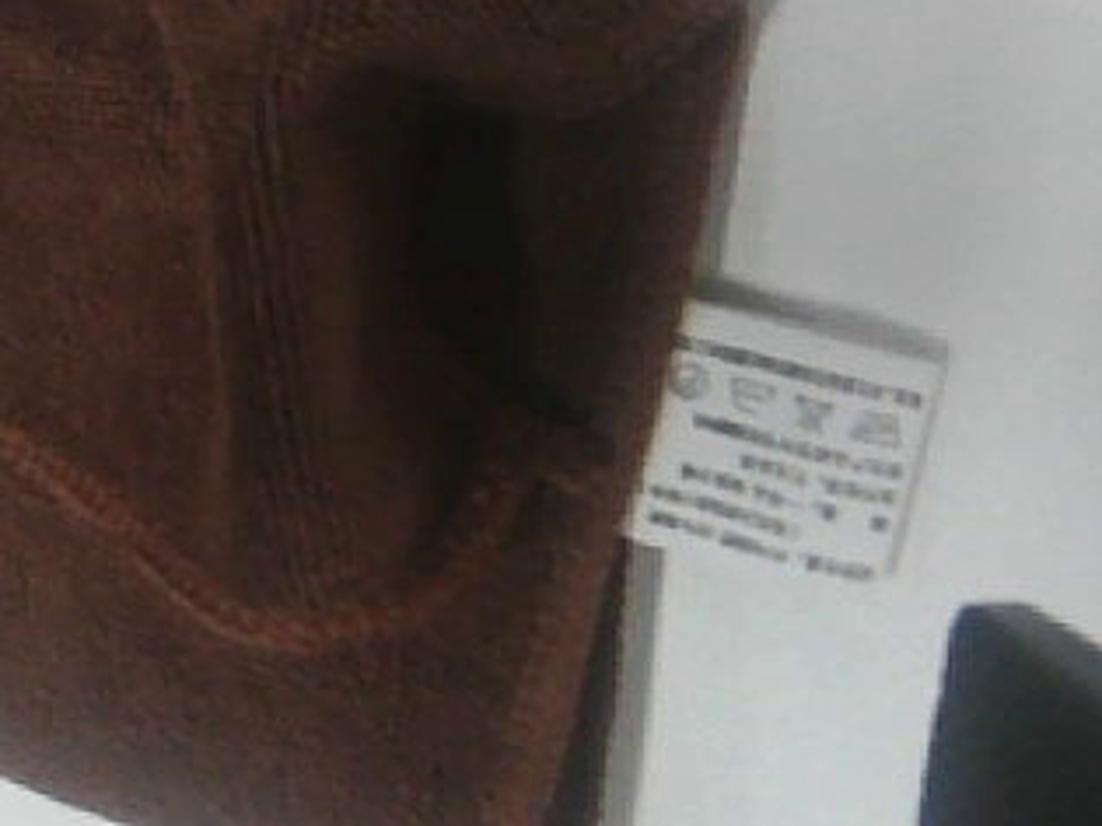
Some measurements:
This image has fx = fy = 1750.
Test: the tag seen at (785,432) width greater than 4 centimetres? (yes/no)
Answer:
No
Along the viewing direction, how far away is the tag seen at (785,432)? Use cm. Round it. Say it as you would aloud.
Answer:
Eighteen centimetres
